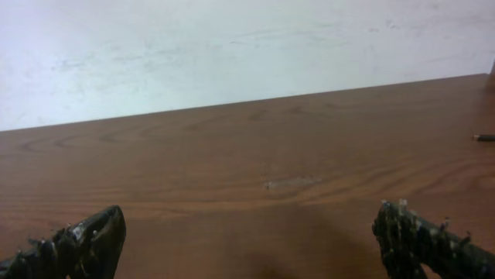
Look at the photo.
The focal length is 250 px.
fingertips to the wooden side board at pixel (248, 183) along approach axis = 22.8 centimeters
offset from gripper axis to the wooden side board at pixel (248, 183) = right 0.3 centimeters, down 13.6 centimeters
